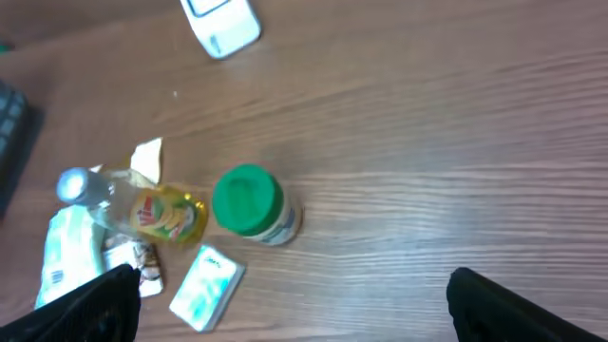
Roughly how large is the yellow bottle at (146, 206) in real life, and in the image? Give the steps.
Actual span ≈ 16.1 cm
Edge pixels: (59, 181), (205, 224)
Span in the image = √((205 - 59)² + (224 - 181)²) = 152 px
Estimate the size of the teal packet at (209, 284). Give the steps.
Actual span ≈ 7.7 cm
Edge pixels: (188, 323), (225, 256)
Span in the image = √((225 - 188)² + (323 - 256)²) = 77 px
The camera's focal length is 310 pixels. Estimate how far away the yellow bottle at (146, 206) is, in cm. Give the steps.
Depth = focal length · actual span / span in the image = 310 · 16.1 / 152 = 32.8 cm
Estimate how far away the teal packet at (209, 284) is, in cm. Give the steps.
Depth = focal length · actual span / span in the image = 310 · 7.7 / 77 = 31.0 cm
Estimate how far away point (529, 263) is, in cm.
26.7
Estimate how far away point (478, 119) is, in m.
0.33
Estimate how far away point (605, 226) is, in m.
0.26
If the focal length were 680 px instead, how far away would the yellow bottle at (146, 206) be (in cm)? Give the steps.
Depth = focal length · actual span / span in the image = 680 · 16.1 / 152 = 72.0 cm
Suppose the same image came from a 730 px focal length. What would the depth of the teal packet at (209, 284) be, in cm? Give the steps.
Depth = focal length · actual span / span in the image = 730 · 7.7 / 77 = 73.0 cm
